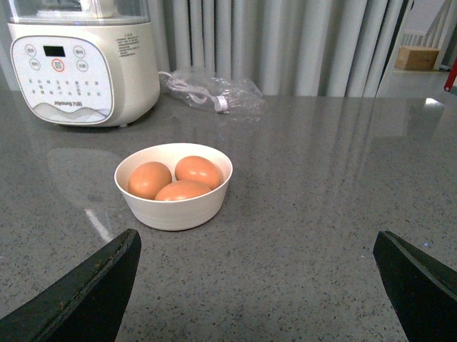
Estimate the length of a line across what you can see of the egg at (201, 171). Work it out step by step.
Physical size ≈ 5.2 cm
Edges: (176, 164), (221, 177)
Size in pixels = √((221 − 176)² + (177 − 164)²) = 47 px
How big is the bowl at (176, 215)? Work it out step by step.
Physical size ≈ 10.6 cm
Edges: (118, 187), (227, 187)
Size in pixels = 227 − 118 = 109 px
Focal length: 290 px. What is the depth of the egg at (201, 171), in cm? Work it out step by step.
Depth = focal length × physical size ÷ size in pixels = 290 × 5.2 ÷ 47 = 32.1 cm
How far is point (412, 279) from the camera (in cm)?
8.1
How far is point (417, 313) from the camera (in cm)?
7.9
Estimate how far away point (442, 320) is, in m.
0.071
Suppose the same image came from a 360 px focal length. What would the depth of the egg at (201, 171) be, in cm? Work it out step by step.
Depth = focal length × physical size ÷ size in pixels = 360 × 5.2 ÷ 47 = 39.8 cm
